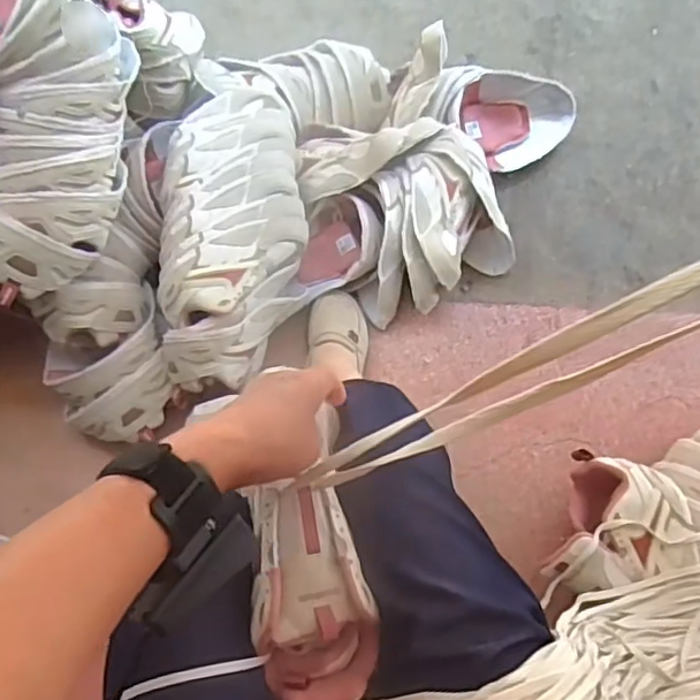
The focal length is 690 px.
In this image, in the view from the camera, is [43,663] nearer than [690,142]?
Yes

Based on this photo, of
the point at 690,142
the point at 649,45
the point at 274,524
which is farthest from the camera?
the point at 649,45

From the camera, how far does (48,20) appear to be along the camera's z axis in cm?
87.6

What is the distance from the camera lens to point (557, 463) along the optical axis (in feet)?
3.125

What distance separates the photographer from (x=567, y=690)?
0.445m

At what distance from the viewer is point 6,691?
24.4 centimetres

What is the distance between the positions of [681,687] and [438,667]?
1.264 feet

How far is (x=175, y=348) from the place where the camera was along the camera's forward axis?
0.882 m

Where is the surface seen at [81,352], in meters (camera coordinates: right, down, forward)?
(-0.371, 0.004, 0.958)

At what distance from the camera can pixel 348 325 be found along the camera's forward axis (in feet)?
3.213

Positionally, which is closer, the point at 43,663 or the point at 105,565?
the point at 43,663

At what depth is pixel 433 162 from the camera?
1028mm

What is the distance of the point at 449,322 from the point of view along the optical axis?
3.449ft

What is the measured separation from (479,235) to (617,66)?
0.607 m

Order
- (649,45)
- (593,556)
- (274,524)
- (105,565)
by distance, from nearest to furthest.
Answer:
(105,565) → (274,524) → (593,556) → (649,45)

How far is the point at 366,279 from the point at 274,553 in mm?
597

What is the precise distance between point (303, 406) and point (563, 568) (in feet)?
1.609

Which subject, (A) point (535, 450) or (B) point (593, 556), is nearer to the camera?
(B) point (593, 556)

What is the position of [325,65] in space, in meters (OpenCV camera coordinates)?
(-0.041, -0.470, 1.144)

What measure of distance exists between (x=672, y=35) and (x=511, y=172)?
2.001ft

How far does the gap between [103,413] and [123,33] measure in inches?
21.65

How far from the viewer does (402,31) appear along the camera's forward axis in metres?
1.442

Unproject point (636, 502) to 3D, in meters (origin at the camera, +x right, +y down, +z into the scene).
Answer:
(0.329, 0.175, 0.798)
